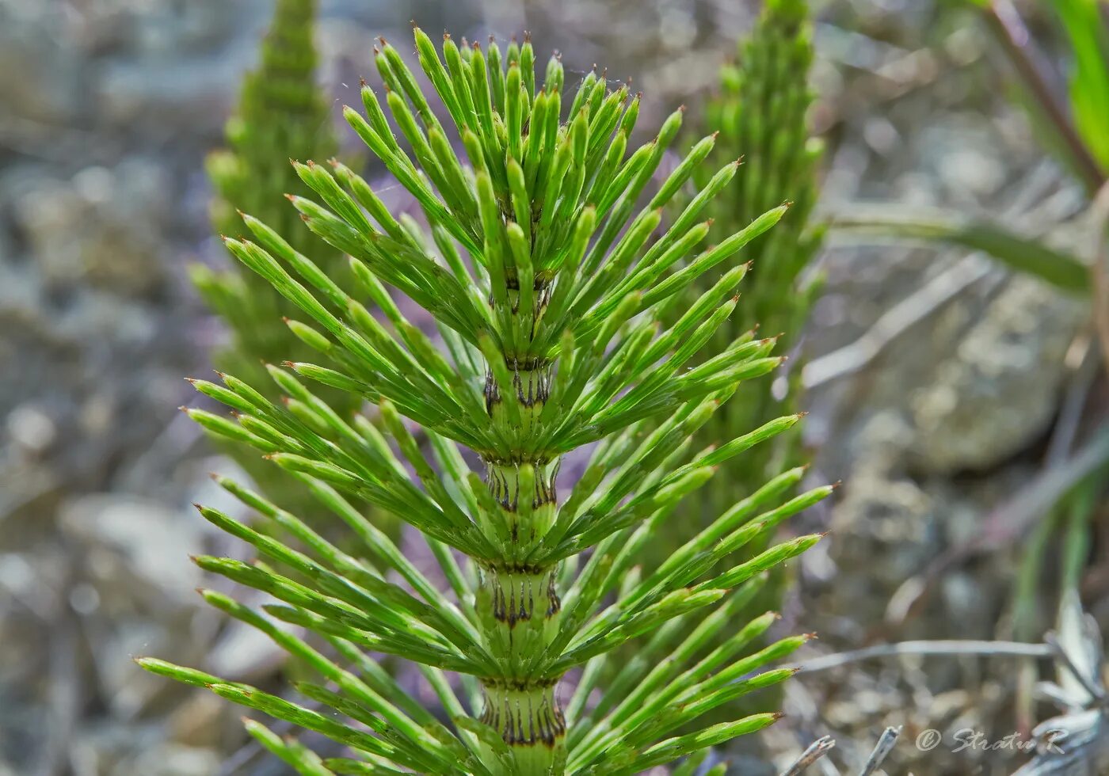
Compute the depth of the gray rock near (996, 380) in camera coordinates. [mm] A rough figure will do. 342mm.
